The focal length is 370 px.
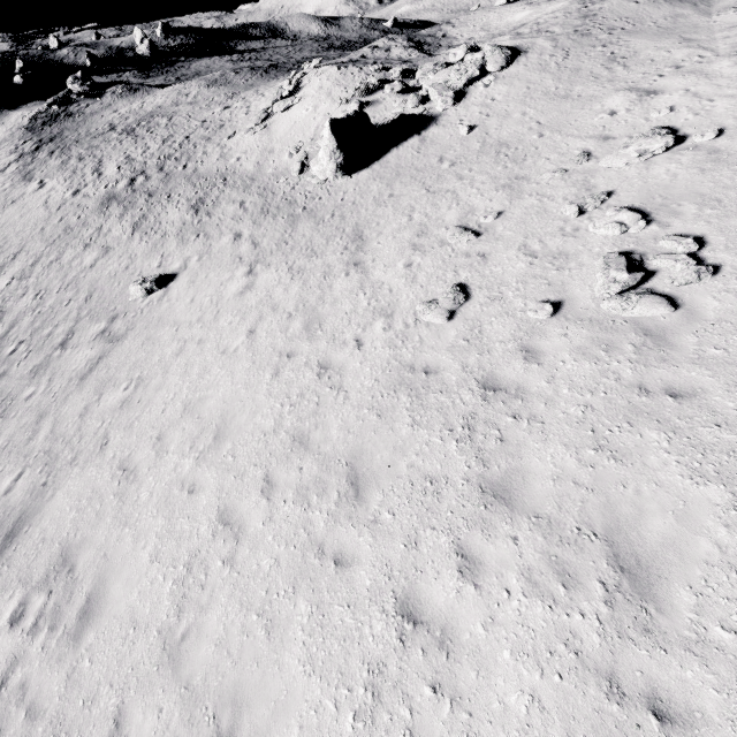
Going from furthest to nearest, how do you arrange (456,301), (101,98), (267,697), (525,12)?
(101,98) → (525,12) → (456,301) → (267,697)

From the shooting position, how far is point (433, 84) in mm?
18094

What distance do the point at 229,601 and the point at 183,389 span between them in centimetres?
662

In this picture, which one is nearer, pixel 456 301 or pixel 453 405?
pixel 453 405

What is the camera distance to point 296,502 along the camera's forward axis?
7.16 metres

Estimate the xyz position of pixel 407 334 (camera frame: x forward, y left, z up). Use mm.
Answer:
(9219, -965, 850)

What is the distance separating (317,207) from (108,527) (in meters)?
13.8

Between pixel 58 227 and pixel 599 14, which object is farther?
pixel 58 227

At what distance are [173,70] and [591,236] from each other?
8306 cm

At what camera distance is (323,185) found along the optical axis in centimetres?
1755

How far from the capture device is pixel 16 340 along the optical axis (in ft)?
54.3

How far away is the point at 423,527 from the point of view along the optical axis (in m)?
5.98

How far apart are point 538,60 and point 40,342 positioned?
1014 inches

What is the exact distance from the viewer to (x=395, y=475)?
6.79m

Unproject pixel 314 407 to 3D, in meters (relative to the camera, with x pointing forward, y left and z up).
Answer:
(8.70, 1.26, -0.91)

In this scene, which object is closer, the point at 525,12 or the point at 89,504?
the point at 89,504

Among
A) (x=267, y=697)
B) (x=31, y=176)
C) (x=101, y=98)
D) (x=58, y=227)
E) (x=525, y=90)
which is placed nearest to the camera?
(x=267, y=697)

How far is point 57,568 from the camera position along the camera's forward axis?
324 inches

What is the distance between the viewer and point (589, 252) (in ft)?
28.2

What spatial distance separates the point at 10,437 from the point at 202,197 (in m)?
14.8

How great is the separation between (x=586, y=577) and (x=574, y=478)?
53.6 inches

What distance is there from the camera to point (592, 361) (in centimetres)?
678

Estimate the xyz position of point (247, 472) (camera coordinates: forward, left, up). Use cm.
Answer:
(812, 268, -230)
